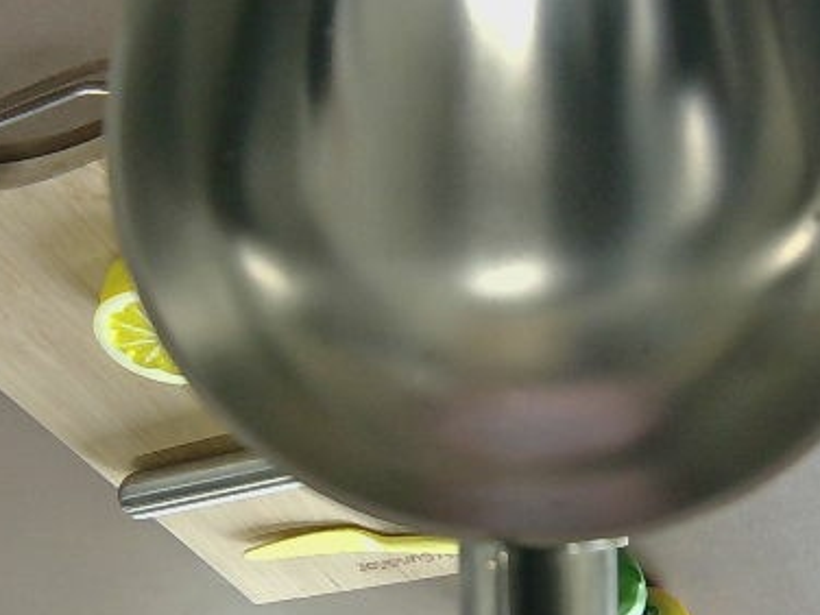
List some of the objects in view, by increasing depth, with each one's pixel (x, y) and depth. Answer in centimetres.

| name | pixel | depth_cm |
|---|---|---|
| yellow lemon | [123, 328] | 40.1 |
| yellow knife | [339, 539] | 54.7 |

